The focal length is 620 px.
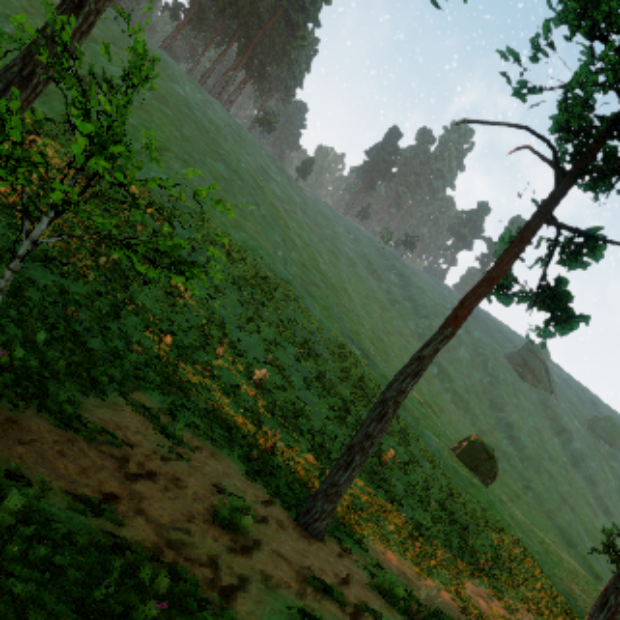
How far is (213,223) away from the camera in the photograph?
39563 millimetres

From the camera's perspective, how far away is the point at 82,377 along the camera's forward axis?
44.3 feet

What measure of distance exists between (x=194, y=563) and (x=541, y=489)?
6402 cm

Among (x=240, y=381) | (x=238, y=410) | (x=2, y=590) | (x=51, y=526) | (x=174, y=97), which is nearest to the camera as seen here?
(x=2, y=590)

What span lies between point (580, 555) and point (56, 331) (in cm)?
5479

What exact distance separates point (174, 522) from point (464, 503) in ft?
92.2

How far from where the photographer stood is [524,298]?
17499mm

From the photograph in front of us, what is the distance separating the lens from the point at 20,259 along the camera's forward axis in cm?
935

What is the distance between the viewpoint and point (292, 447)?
69.2ft

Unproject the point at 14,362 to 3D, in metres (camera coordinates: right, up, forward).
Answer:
(-5.02, -1.03, 11.56)

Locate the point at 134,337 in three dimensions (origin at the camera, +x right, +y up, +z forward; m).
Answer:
(-5.24, -1.02, 20.06)

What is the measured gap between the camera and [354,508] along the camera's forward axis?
20270mm

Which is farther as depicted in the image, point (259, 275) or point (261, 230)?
point (261, 230)

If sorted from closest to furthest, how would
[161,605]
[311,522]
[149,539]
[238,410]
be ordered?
[161,605] → [149,539] → [311,522] → [238,410]

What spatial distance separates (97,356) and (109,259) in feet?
24.8

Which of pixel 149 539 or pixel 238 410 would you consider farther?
pixel 238 410

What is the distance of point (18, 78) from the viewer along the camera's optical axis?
13.8 metres

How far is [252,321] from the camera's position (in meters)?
29.6

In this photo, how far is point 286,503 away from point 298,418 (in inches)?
349

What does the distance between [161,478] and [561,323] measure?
1235 centimetres

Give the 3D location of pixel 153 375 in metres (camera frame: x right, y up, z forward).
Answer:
(-4.28, -2.00, 18.10)

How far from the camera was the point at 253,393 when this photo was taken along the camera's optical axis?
23.0m

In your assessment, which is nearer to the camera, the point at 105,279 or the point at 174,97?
the point at 105,279
